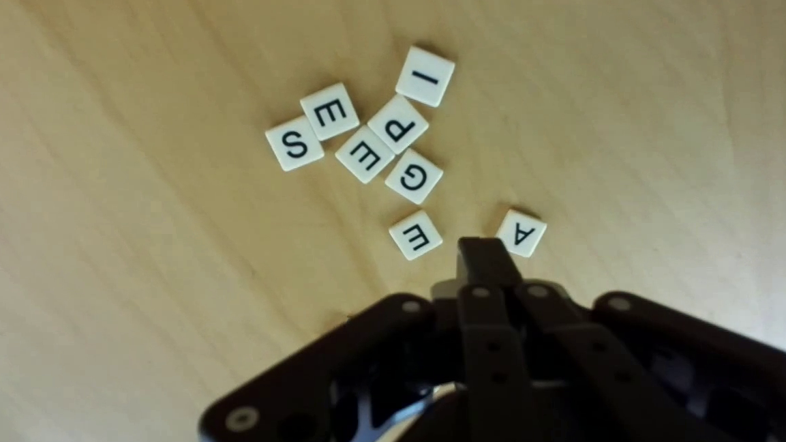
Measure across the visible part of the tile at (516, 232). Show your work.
Physical size ~ 2.0 cm
Edges: (501, 224), (538, 243)
Size in the image = sqrt((538 - 501)**2 + (243 - 224)**2) = 42 px
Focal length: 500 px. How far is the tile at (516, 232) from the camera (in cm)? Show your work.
Distance from the camera = focal length * physical size / size in the image = 500 * 2.0 / 42 = 23.8 cm
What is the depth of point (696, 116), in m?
0.212
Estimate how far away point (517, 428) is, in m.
0.074
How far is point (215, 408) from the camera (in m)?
0.088
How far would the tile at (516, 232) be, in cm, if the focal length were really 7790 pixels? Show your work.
Distance from the camera = focal length * physical size / size in the image = 7790 * 2.0 / 42 = 371.0 cm
